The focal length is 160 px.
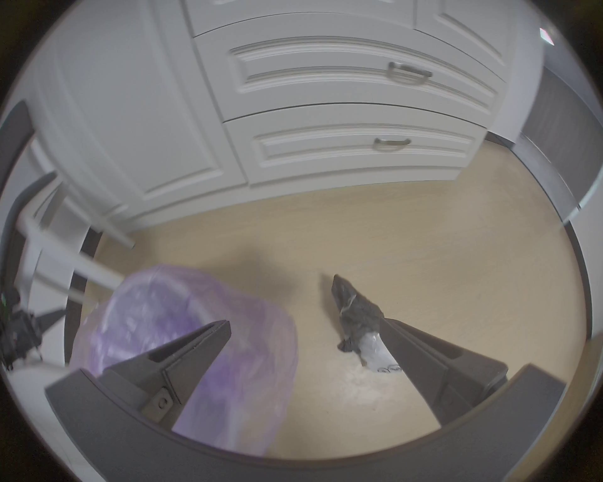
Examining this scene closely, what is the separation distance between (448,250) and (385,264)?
0.711 ft

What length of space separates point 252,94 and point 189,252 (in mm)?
450

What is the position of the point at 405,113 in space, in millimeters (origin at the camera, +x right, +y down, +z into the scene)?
(249, -304, 285)

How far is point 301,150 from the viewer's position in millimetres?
367

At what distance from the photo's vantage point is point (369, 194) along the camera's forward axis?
1.593 feet

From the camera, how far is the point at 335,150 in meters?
0.376

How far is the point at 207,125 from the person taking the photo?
10.63 inches

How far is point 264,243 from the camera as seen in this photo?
430 millimetres

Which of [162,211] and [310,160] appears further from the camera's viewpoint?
[162,211]

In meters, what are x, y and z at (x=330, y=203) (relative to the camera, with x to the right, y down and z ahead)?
(0.088, -0.112, 0.477)

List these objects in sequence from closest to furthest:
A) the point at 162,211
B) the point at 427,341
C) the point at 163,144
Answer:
1. the point at 427,341
2. the point at 163,144
3. the point at 162,211

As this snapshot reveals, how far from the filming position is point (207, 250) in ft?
1.427

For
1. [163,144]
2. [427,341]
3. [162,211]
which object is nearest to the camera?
[427,341]

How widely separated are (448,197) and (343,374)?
656 millimetres

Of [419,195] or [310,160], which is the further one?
[419,195]

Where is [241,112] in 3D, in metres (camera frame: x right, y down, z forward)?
(-0.120, -0.259, 0.264)

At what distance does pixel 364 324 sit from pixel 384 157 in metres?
0.430

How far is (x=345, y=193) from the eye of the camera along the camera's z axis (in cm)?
49.4

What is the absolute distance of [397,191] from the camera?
485 mm

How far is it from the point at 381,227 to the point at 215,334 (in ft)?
1.470

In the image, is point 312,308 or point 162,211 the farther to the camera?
point 162,211

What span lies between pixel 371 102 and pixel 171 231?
2.309 ft

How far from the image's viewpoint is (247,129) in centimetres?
29.9
